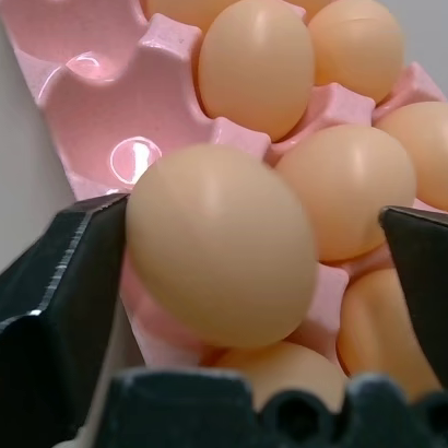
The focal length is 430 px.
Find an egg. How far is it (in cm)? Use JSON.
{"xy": [221, 245], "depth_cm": 8.2}
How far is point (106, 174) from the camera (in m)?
0.14
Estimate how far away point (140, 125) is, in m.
0.15
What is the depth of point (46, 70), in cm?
13.2
